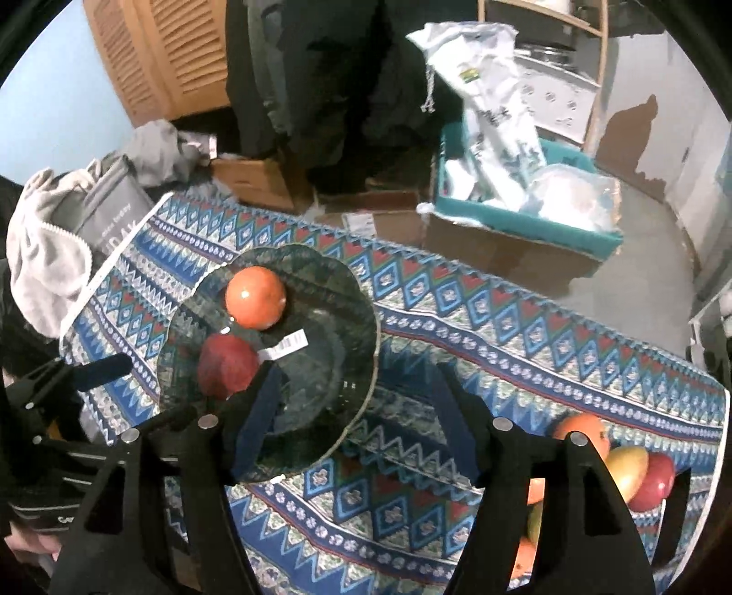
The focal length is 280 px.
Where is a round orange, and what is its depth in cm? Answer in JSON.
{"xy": [255, 298], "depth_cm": 26.9}
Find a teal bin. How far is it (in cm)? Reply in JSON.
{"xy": [593, 242], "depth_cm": 33.2}
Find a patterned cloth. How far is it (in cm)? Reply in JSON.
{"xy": [379, 519], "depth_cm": 17.2}
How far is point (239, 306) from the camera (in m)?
0.27
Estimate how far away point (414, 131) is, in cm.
46.9
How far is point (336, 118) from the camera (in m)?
0.46
